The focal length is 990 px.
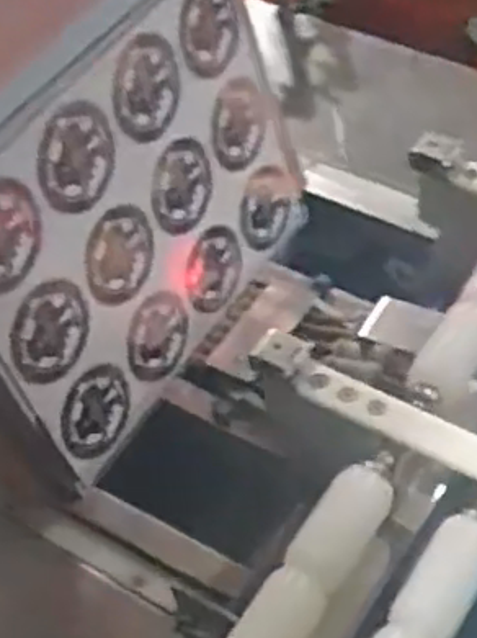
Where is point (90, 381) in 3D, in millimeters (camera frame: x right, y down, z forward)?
(-131, 56, 885)

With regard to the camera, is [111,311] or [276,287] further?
[276,287]

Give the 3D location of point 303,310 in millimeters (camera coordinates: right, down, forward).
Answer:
(66, -9, 1009)

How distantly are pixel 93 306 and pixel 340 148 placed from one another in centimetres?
42.6

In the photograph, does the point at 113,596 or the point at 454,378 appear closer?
the point at 454,378

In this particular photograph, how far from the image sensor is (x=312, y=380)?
2.401 ft

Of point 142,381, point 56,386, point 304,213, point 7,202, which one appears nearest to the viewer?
point 7,202

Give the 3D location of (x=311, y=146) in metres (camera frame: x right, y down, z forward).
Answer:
(0.085, -0.200, 1.171)

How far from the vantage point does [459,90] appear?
1.212m

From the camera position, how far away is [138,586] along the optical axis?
84.8 cm

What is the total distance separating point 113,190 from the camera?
2.814ft

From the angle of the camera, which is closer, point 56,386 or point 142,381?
point 56,386

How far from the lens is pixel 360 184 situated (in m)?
1.134

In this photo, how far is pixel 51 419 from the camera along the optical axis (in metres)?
0.849

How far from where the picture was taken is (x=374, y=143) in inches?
46.20

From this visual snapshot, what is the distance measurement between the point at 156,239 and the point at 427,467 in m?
0.323

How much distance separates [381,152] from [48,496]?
0.549 meters

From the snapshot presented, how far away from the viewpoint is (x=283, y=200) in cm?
110.7

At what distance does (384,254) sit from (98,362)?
1.311ft

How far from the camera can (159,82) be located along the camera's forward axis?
0.870 metres

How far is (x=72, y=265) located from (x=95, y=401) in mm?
131

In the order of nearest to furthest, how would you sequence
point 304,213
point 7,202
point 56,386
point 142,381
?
point 7,202 < point 56,386 < point 142,381 < point 304,213

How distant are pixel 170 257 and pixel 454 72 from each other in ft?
1.692
